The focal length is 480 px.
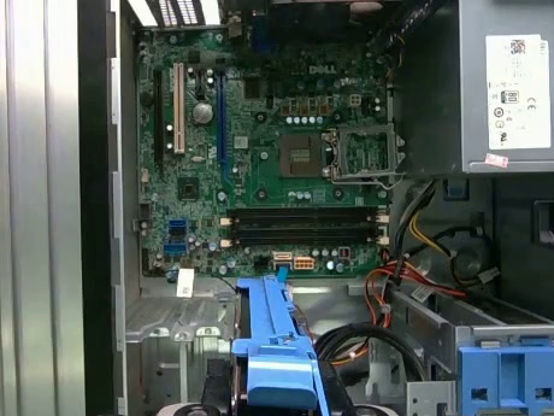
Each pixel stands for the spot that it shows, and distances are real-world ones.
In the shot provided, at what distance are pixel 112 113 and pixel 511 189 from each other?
362mm

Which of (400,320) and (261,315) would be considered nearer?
(261,315)

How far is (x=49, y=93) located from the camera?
0.467 meters

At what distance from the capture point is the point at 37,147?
1.537 ft

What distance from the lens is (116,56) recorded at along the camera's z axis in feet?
1.012

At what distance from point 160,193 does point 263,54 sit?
168mm

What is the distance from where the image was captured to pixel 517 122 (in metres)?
0.336

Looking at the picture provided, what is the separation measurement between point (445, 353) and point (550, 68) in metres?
0.212

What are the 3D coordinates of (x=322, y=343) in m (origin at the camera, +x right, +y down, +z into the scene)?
(0.041, 0.124, 0.443)

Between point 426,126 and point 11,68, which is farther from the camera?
point 11,68

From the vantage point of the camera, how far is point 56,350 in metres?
0.477

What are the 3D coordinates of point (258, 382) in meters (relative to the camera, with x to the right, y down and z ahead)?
(-0.005, 0.043, 0.118)

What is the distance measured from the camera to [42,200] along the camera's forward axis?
47.1 cm

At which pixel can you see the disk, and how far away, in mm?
(271, 356), 136 mm

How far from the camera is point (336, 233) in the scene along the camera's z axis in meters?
0.468

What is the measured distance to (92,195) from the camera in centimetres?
30.4

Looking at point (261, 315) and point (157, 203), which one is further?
point (157, 203)

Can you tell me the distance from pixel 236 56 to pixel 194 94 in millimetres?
56
